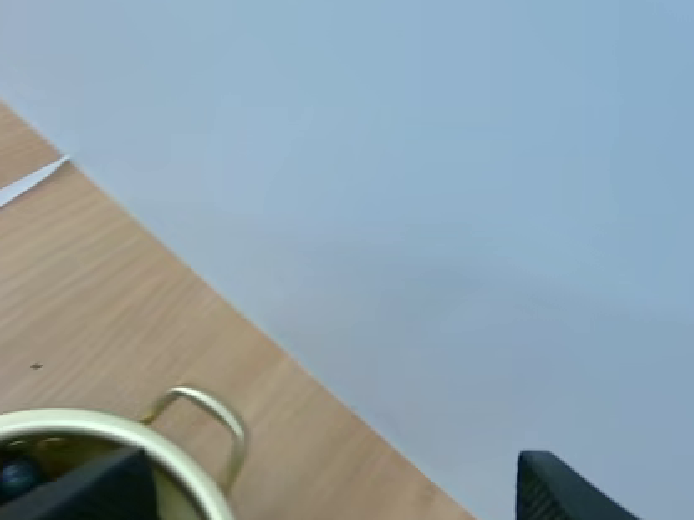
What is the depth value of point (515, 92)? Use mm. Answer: 242 mm
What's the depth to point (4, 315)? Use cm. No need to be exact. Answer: 40 cm
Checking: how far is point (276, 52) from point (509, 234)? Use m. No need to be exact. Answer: 0.13 m
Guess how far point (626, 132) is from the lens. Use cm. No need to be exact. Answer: 22 cm
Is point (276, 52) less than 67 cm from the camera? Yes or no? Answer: Yes
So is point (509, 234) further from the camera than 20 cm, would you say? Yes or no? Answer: Yes
